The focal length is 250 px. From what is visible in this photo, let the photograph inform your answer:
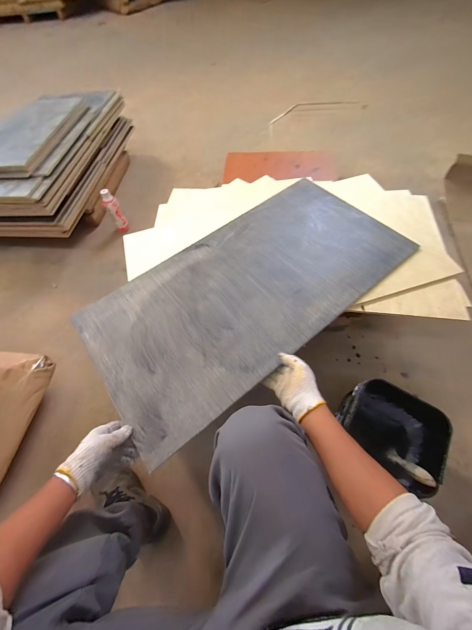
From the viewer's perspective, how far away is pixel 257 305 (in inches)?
27.25

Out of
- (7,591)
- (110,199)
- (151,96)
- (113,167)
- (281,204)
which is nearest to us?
(7,591)

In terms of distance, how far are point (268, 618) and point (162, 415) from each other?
35.4 centimetres

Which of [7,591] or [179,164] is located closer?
[7,591]

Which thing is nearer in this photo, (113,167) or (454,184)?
(454,184)

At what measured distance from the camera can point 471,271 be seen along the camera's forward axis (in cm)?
101.5

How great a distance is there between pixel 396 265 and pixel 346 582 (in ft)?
2.318

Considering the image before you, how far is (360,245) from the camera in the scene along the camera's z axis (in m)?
0.768

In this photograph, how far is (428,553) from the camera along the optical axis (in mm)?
309

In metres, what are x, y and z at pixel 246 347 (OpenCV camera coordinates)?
(0.026, 0.082, 0.631)

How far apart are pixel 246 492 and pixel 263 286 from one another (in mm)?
488

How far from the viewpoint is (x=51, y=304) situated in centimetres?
105.1

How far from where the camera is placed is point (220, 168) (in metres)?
1.443

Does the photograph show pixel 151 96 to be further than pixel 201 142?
Yes

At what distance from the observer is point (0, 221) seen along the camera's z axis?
44.15 inches

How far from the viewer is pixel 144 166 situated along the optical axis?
4.882 feet

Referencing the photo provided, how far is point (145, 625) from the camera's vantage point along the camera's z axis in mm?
389

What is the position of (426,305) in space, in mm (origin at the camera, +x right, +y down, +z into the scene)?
(525, -27, 696)

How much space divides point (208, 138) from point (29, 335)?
5.081 ft

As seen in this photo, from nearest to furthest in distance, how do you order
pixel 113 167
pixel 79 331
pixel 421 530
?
pixel 421 530 < pixel 79 331 < pixel 113 167

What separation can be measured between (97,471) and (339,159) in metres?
1.616

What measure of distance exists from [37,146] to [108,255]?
491 millimetres

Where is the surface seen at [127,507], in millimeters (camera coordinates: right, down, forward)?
(-235, 417, 546)
